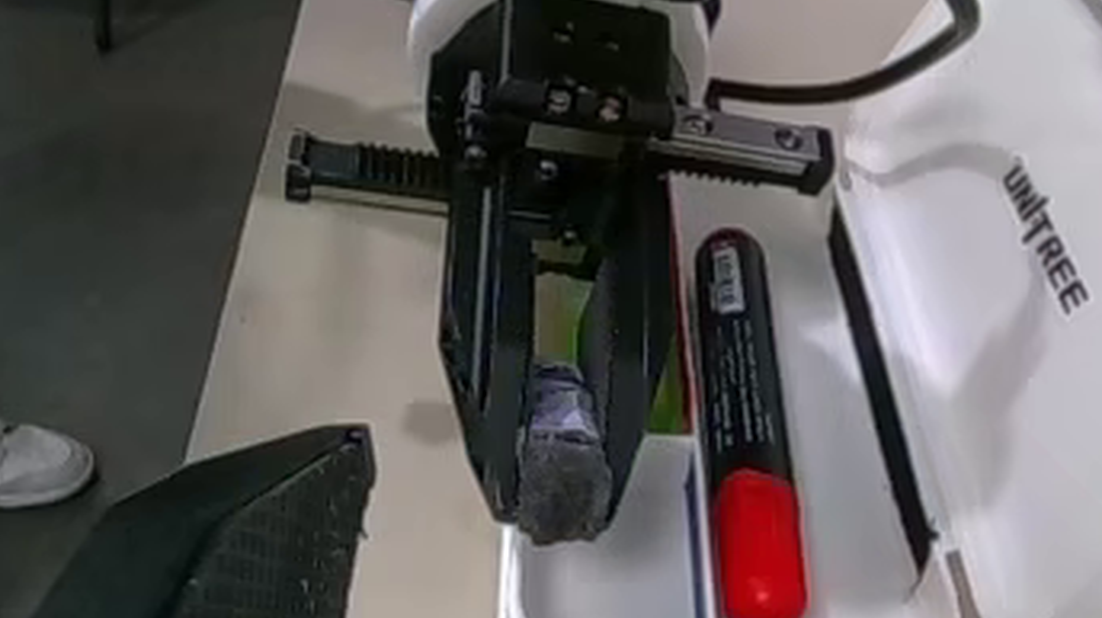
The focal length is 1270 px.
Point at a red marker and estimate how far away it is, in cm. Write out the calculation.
Position in the image: (760, 545)
Edges: (702, 439), (782, 431)
Size in the image = sqrt((782 - 702)**2 + (439 - 431)**2) = 80 px
Actual size ~ 1.7 cm
Depth = focal length * actual size / size in the image = 1270 * 1.7 / 80 = 27.0 cm
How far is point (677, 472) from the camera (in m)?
0.28
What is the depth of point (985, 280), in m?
0.29
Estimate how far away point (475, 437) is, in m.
0.22
